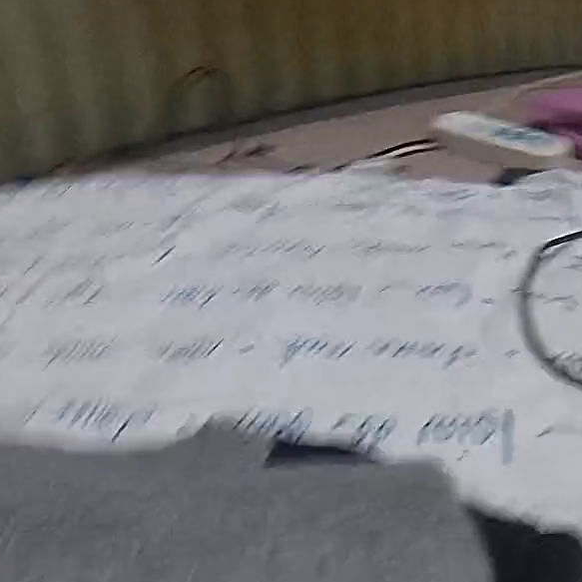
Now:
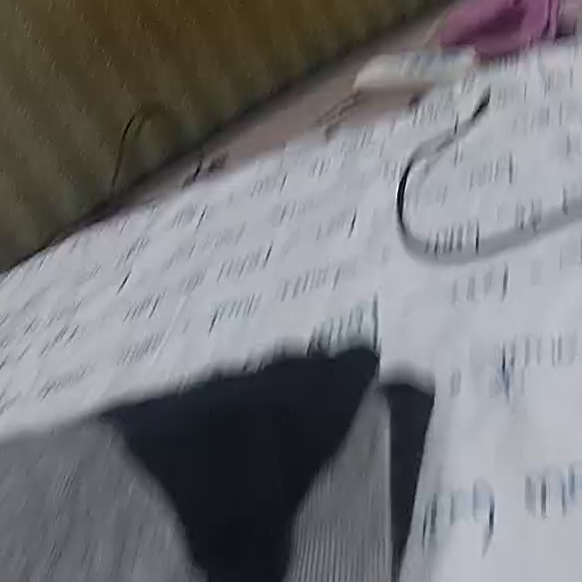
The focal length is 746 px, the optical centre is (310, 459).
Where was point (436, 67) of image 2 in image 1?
[525, 143]
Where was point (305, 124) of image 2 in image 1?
[374, 149]
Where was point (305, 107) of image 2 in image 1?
[374, 130]
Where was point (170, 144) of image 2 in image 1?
[216, 112]
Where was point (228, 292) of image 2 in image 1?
[306, 322]
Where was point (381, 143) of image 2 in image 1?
[490, 213]
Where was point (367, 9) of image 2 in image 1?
[453, 52]
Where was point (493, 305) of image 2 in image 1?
out of view
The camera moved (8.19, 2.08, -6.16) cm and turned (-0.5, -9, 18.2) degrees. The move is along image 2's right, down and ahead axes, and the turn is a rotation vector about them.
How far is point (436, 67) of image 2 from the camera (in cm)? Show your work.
In image 1: (525, 143)
Lens distortion: too large to triangulate
Depth: about 75.7 cm
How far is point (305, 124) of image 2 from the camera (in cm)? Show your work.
In image 1: (374, 149)
Lens distortion: too large to triangulate
Depth: about 90.5 cm
